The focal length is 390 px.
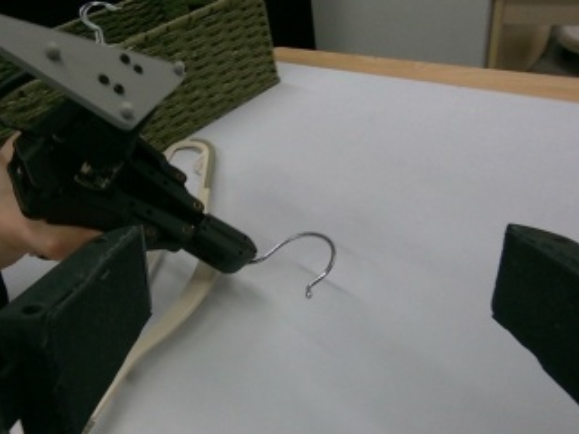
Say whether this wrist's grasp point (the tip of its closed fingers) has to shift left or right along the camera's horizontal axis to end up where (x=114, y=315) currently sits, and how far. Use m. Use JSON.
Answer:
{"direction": "left", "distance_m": 0.042}

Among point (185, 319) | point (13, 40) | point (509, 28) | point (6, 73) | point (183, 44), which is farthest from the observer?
point (509, 28)

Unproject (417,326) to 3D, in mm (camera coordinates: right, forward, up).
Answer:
(72, 223, -62)

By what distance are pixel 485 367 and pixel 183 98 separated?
390 mm

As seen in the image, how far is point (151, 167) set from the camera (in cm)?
24.1

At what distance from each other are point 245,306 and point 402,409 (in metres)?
0.113

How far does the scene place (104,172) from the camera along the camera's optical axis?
0.677 feet

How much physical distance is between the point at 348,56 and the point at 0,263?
52.4 cm

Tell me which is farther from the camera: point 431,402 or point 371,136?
point 371,136

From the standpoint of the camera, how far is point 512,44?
4.644 ft

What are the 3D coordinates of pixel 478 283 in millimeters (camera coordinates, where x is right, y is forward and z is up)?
(113, 236, -40)

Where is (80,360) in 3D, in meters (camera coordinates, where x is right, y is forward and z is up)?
(-0.035, 0.066, -0.024)

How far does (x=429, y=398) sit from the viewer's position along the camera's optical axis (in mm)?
192

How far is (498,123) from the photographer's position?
35.6 cm

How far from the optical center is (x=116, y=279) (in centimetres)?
7.8

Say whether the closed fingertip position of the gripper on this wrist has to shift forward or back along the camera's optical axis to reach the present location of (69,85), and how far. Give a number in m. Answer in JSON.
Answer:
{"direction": "forward", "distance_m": 0.055}

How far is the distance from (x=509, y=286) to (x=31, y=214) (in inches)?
8.26

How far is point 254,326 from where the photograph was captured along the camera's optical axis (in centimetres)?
24.6

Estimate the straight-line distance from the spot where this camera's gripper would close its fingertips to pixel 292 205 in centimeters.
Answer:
21.8

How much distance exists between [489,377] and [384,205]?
0.475ft

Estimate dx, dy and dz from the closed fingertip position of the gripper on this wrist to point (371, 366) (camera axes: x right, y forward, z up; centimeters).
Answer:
(3.6, 9.8, -7.3)

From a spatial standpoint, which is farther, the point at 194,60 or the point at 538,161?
the point at 194,60

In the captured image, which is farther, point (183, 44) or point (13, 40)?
point (183, 44)

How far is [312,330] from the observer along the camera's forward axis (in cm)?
23.5

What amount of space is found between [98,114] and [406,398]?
19.9 cm

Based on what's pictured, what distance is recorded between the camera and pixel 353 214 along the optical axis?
1.001 feet

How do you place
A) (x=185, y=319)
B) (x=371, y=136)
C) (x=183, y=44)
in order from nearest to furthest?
(x=185, y=319)
(x=371, y=136)
(x=183, y=44)
